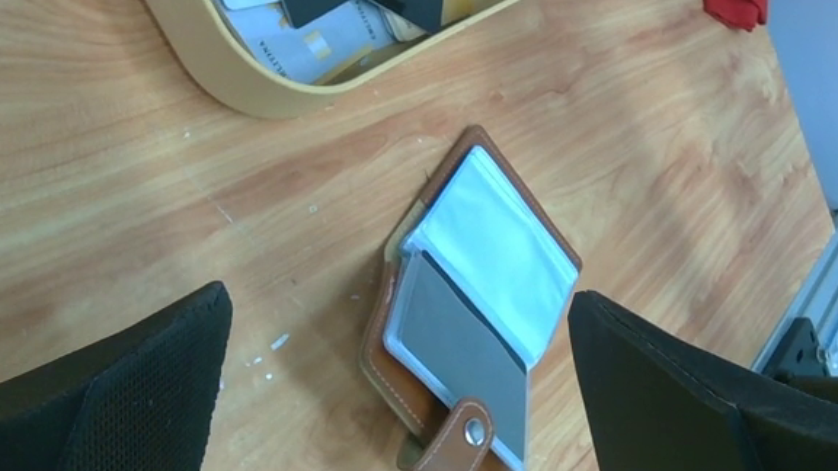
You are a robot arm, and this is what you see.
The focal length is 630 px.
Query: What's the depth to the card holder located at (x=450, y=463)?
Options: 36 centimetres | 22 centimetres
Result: 22 centimetres
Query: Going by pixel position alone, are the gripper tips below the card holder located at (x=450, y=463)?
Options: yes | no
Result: no
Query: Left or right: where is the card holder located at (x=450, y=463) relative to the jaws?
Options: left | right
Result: right
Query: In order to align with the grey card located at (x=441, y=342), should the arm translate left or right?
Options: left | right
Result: right
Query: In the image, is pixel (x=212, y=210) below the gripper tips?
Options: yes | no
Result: no
